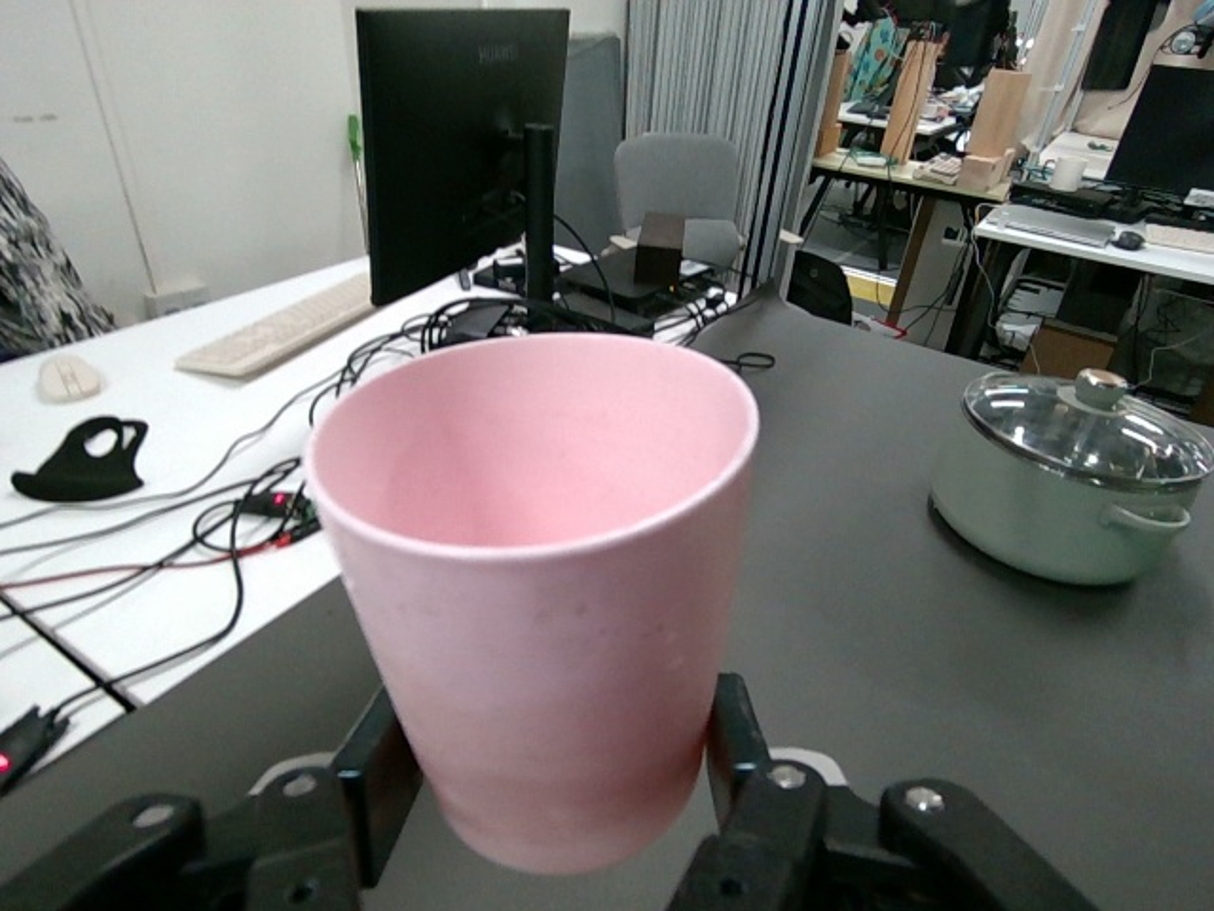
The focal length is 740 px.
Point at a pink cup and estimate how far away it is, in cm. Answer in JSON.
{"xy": [533, 498], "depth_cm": 16.0}
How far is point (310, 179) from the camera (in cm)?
244.2
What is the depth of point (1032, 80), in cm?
226.8
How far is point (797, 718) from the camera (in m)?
0.600
